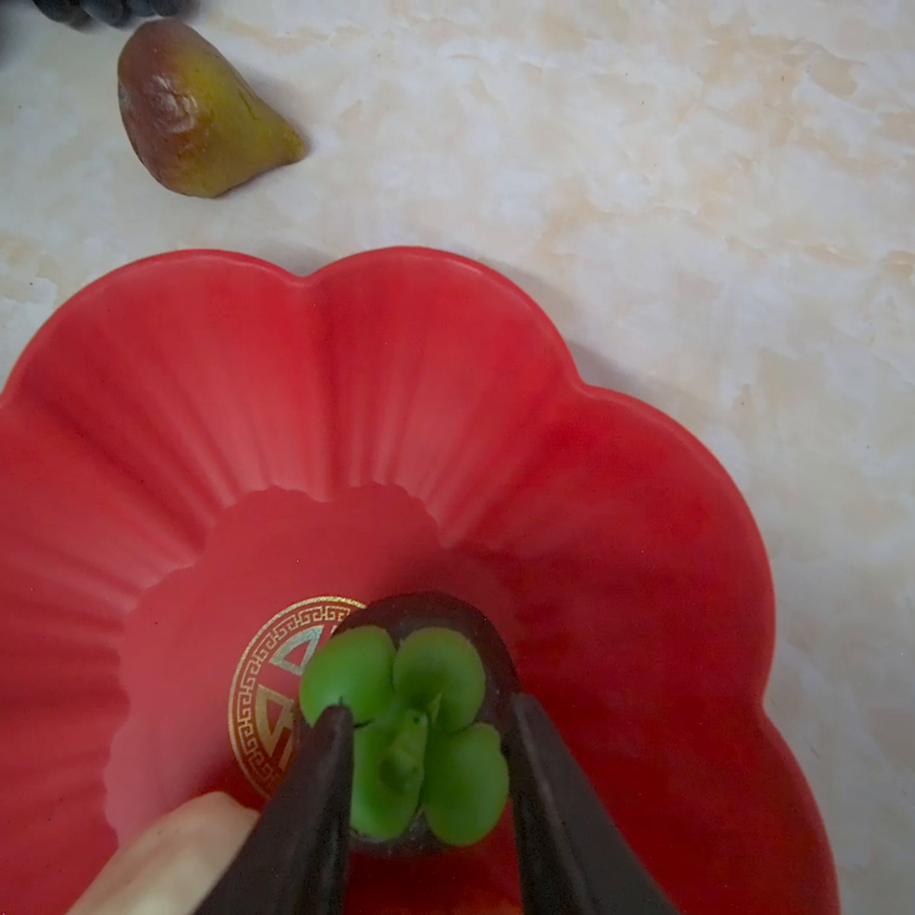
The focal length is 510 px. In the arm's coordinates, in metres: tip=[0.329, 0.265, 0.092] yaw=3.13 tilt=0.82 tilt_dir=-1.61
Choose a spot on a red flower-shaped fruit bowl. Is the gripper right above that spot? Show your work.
Red flower-shaped fruit bowl: pixel (258, 449)
Where the gripper would land: (430, 720)
Gap right in the picture ≈ -0.059 m
Gap up in the picture ≈ 0.072 m
Picture right, in the arm's axes = (cos(yaw), sin(yaw)) = (cos(3.13), sin(3.13)) = (-1.000, 0.012)
Picture up, in the arm's axes = (-sin(yaw), cos(yaw)) = (-0.012, -1.000)
Move = gap right × picture right + gap up × picture up = -0.059 × (-1.000, 0.012) + 0.072 × (-0.012, -1.000) = (0.058, -0.073) m
Target = tip + move = (0.329, 0.265) + (0.058, -0.073) = (0.387, 0.192) m
Distance to move = √(0.058² + (-0.073)²) = 0.093 m
Lined up (within 0.02 m)? 0.093 ≥ 0.02, so no
